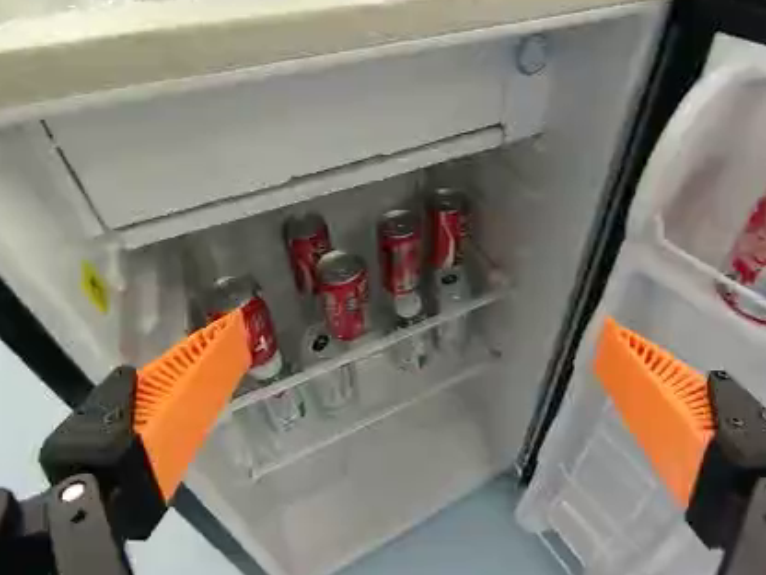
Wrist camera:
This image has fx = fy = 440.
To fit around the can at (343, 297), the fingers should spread 5.5 cm.
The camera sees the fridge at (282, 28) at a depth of 20.3 cm.
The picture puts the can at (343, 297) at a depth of 49.3 cm.
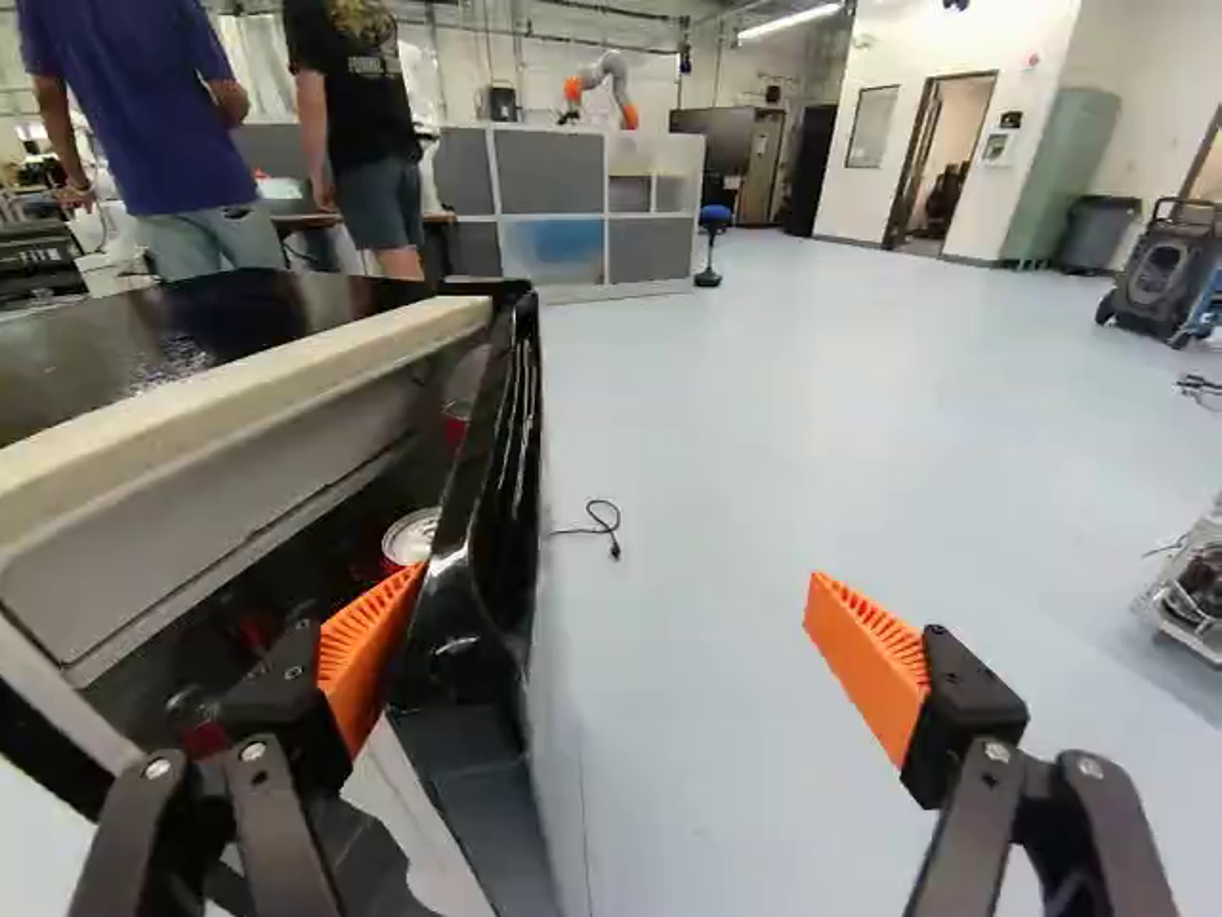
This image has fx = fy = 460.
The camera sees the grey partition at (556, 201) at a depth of 337.6 cm.
